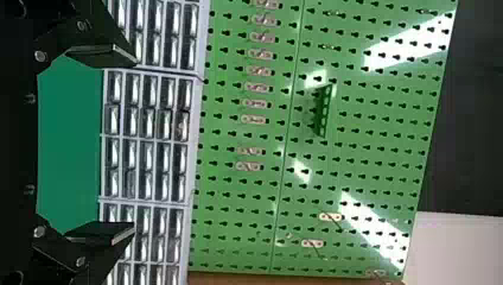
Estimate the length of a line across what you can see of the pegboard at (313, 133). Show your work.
True span: about 75.5 cm
Edges: (202, 125), (428, 143)
Span in the image = sqrt((428 - 202)^2 + (143 - 125)^2) = 227 px
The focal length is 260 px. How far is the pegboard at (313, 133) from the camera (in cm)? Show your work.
Distance = focal length * true span / span in the image = 260 * 75.5 / 227 = 86.5 cm
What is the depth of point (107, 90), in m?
0.610
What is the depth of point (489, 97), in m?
0.930
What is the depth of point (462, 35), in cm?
88.7
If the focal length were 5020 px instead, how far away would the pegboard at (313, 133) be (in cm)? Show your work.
Distance = focal length * true span / span in the image = 5020 * 75.5 / 227 = 1669.6 cm
